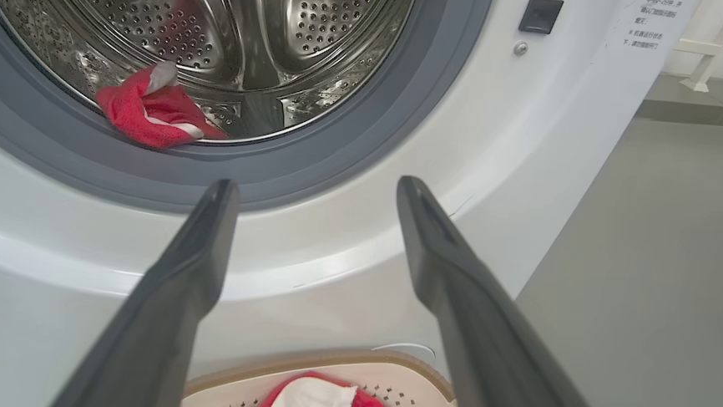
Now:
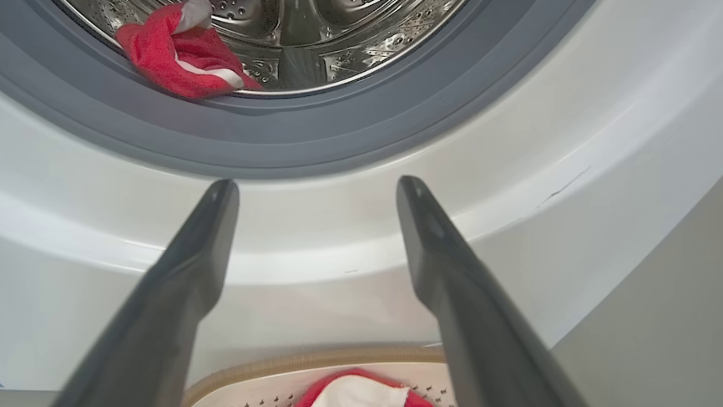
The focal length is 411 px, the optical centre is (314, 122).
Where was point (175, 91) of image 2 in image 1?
[145, 143]
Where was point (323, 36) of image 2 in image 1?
[281, 80]
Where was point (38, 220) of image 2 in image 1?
[35, 255]
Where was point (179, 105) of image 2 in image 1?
[152, 155]
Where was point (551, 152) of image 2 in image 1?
[446, 182]
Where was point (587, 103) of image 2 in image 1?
[467, 144]
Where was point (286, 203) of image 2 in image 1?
[243, 231]
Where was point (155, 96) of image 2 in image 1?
[133, 148]
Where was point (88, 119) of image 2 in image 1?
[79, 172]
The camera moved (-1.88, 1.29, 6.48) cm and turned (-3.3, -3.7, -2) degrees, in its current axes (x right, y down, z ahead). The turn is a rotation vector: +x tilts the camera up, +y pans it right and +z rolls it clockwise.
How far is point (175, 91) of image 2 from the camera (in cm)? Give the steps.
Same point in image 1: (145, 143)
Lens distortion: small
With the camera's turn undone = (145, 143) rotated by (3.3, 3.7, 2) degrees = (175, 114)
Disparity in y = 114 - 91 = 23 px
Pixels from centre = 114 - 122 = -8 px
Depth = (focal length * move down - pixels from centre * move ahead) / disparity = (411 * 1.29 - (-8) * 6.48) / 23 = (530.19 - (-51.84)) / 23 = 582.03 / 23 = 25.3 cm
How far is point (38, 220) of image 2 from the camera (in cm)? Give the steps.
Same point in image 1: (35, 255)
Lens distortion: small
With the camera's turn undone = (35, 255) rotated by (3.3, 3.7, 2) degrees = (72, 216)
Disparity in x = 72 - 38 = 34 px
Pixels from centre = 72 - 314 = -242 px
Depth = (focal length * move right - pixels from centre * move ahead) / disparity = (411 * (-1.88) - (-242) * 6.48) / 34 = (-772.68 - (-1568.16)) / 34 = 795.48 / 34 = 23.4 cm
